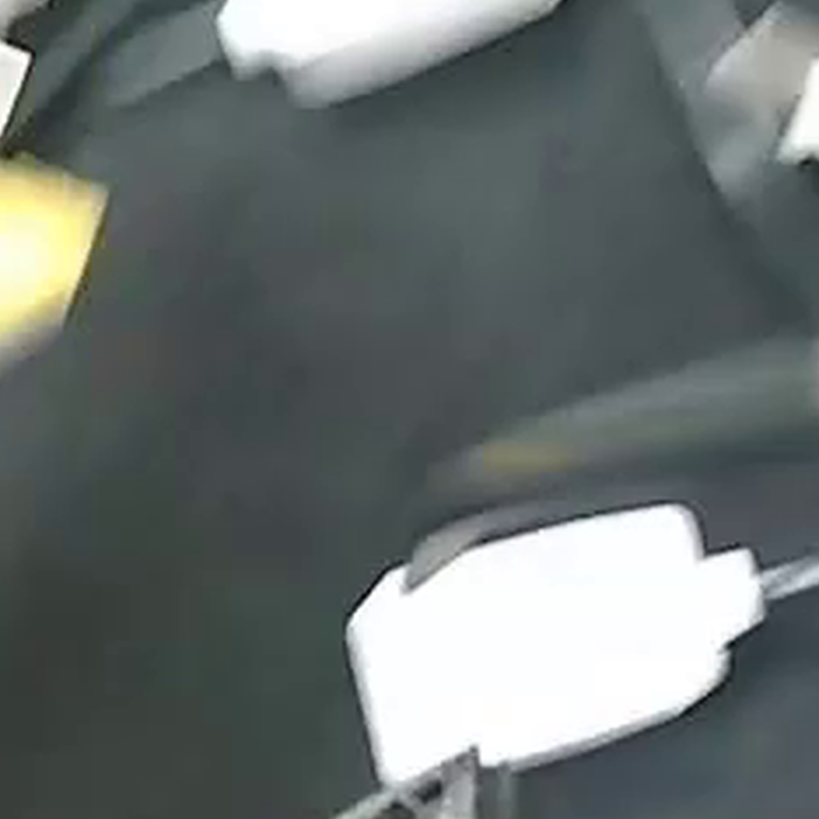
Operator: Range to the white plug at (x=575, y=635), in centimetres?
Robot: ~24.1 centimetres.
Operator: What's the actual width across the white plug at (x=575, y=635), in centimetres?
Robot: ~3.3 centimetres.
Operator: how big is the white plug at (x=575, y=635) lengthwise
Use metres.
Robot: ~0.064 metres.
